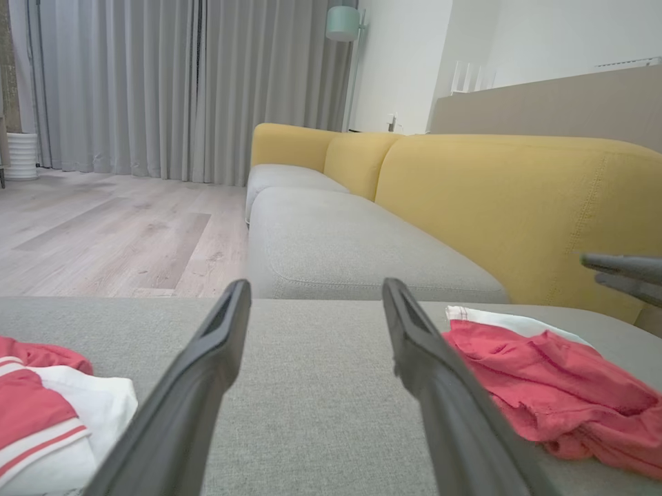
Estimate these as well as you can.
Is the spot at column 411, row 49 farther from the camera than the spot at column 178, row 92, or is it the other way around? The spot at column 178, row 92.
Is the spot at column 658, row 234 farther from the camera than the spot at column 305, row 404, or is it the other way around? The spot at column 658, row 234.
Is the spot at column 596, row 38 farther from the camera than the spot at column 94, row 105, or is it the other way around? The spot at column 94, row 105.
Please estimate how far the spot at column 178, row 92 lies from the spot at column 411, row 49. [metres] 2.23m.
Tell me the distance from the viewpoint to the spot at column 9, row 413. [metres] 0.18m.
